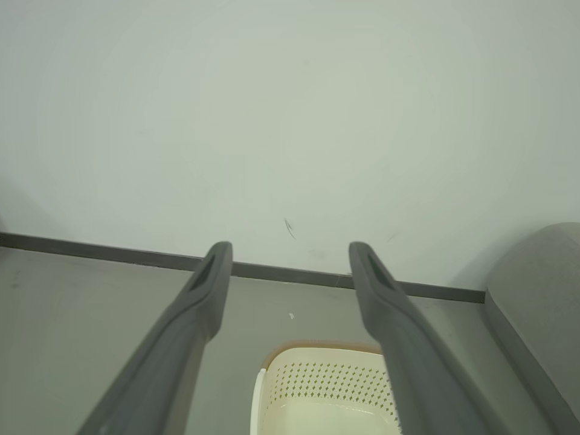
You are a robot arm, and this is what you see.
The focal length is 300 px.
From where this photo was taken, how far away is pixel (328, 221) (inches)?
Looks like 26.7 in.
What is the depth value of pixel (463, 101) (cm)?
Depth: 51.2 cm.
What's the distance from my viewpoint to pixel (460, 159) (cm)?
Roughly 58.0 cm.
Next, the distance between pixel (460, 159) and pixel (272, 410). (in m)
It's about 0.576 m.
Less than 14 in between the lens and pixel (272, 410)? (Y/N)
N
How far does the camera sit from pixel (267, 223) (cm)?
It's roughly 68.2 cm from the lens.
